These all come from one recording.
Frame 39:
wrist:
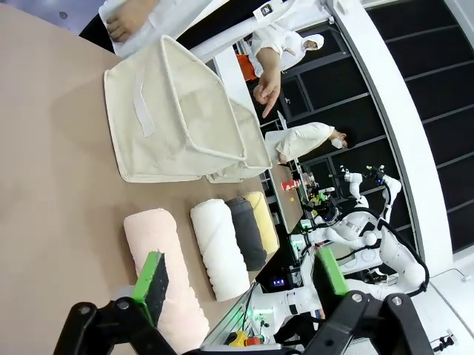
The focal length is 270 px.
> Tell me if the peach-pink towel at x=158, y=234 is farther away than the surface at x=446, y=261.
No.
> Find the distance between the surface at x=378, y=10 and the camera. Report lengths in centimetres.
329 centimeters.
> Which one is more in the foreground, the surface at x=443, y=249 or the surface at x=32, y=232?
The surface at x=32, y=232.
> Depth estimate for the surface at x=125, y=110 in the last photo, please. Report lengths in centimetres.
40 centimeters.
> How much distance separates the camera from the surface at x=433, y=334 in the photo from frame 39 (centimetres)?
204 centimeters.
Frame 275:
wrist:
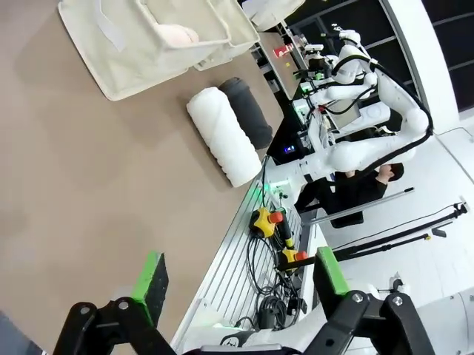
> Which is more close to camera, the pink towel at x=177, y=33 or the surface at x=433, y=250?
The pink towel at x=177, y=33.
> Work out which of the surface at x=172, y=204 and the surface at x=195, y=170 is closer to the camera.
The surface at x=172, y=204.
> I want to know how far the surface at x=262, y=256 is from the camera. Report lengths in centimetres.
90 centimeters.
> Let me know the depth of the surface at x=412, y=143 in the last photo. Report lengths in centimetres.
83 centimeters.
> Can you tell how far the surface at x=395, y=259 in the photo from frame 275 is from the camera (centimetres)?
221 centimeters.
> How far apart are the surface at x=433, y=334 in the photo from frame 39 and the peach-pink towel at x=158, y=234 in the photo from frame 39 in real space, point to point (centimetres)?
327 centimeters.
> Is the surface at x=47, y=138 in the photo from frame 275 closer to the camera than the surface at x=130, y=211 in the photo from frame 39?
Yes.
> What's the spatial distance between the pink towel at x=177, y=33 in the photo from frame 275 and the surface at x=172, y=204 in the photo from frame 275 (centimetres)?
32 centimeters.
